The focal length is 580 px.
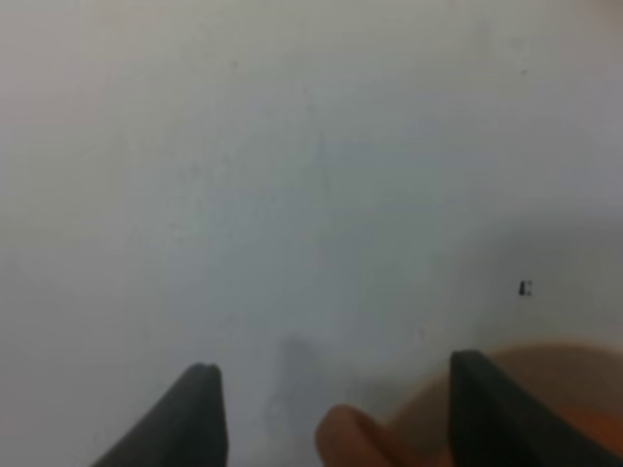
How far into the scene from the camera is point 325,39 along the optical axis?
6.42 inches

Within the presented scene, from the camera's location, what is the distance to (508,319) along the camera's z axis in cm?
16.2

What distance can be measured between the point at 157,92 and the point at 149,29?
0.02 meters

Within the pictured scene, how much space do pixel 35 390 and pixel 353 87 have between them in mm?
119

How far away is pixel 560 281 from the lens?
0.533 ft

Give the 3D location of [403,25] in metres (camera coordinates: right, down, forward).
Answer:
(0.026, -0.059, 0.163)

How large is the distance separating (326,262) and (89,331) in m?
0.07

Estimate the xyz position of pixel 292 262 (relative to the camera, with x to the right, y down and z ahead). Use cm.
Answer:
(-0.5, 0.7, 16.1)

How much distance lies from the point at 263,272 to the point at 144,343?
3.7 centimetres

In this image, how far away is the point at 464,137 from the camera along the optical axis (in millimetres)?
163

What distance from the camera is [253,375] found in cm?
16.0

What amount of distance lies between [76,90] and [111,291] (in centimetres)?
5.6

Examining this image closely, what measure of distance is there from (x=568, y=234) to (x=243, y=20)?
10.7 centimetres

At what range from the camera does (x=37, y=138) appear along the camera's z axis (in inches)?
6.34

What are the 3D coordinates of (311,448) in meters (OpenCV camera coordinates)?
(0.001, 0.057, 0.159)

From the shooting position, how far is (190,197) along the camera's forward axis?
16.1cm

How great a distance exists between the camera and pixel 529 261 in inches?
6.39

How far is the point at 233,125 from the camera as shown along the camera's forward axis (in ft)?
0.53
